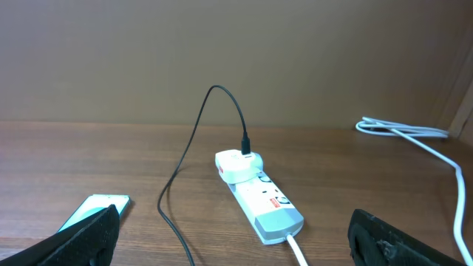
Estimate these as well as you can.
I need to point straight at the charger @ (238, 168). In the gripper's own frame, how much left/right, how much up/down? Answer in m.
0.005 m to the right, then 0.134 m down

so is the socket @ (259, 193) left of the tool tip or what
no

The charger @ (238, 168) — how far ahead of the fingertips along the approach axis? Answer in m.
0.245 m

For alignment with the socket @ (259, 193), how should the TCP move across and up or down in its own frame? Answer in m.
0.036 m to the right, then 0.162 m down

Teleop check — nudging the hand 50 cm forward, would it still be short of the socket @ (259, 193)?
no

